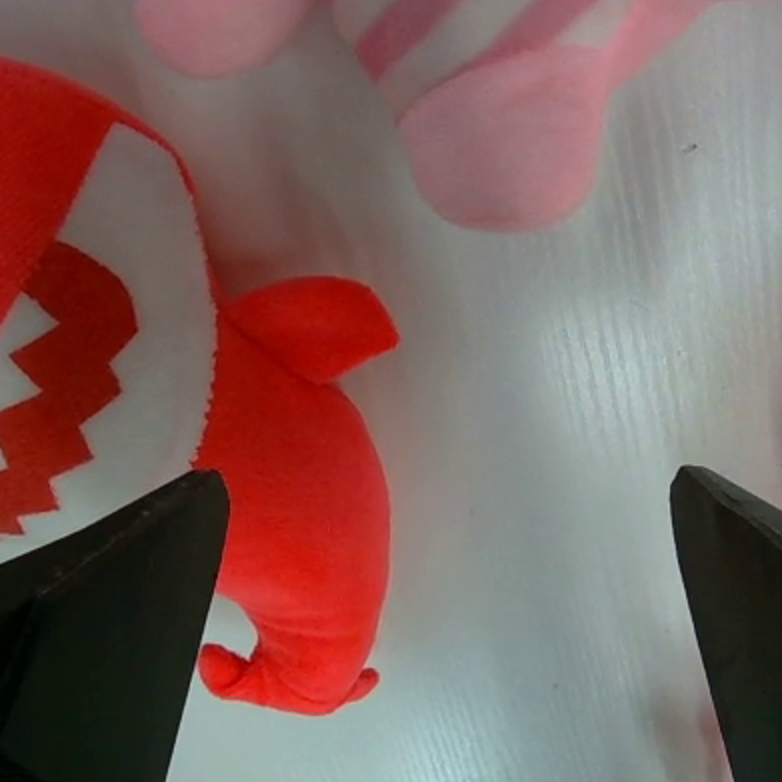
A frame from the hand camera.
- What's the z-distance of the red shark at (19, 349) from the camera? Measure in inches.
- 5.9 in
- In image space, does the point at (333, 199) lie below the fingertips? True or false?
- False
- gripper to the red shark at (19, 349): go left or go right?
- Left
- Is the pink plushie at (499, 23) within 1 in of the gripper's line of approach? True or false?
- False
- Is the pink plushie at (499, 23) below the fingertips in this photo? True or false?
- False
